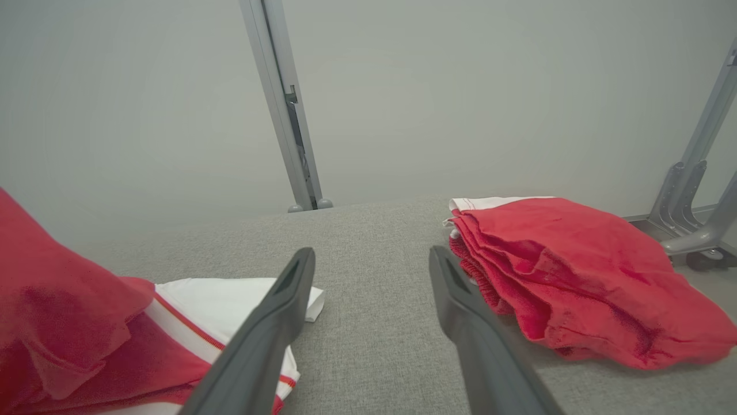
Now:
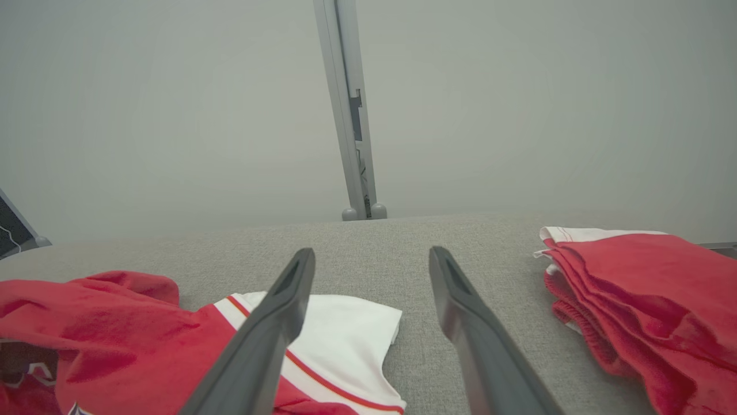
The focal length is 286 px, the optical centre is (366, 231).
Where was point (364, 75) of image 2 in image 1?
[298, 71]
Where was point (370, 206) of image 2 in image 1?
[316, 203]
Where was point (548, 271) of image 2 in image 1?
[452, 235]
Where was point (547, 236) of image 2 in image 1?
[454, 207]
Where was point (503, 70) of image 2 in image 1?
[429, 65]
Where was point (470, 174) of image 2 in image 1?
[408, 165]
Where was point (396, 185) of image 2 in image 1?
[340, 179]
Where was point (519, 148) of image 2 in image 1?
[451, 139]
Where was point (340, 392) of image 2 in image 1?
hidden
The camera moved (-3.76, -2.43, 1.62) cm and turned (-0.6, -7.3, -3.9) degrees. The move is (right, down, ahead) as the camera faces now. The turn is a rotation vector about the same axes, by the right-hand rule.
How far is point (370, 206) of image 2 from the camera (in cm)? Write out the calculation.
Same point in image 1: (316, 203)
Lens distortion: small
Without the rotation = (316, 203) rotated by (0.6, 7.3, 3.9) degrees = (355, 198)
Parallax in x = 355 − 370 = -15 px
Pixels from centre = 355 − 366 = -11 px
Depth = (focal length × move right − pixels from centre × move ahead) ÷ parallax = (286 × (-3.76) − (-11) × 1.62) ÷ (-15) = (-1075.36 − (-17.82)) ÷ (-15) = -1057.54 ÷ (-15) = 70.5 cm
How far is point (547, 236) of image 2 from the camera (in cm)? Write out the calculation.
Same point in image 1: (454, 207)
Lens distortion: small
Without the rotation = (454, 207) rotated by (0.6, 7.3, 3.9) degrees = (497, 210)
Parallax in x = 497 − 547 = -50 px
Pixels from centre = 497 − 366 = 131 px
Depth = (focal length × move right − pixels from centre × move ahead) ÷ parallax = (286 × (-3.76) − 131 × 1.62) ÷ (-50) = (-1075.36 − 212.22) ÷ (-50) = -1287.58 ÷ (-50) = 25.8 cm
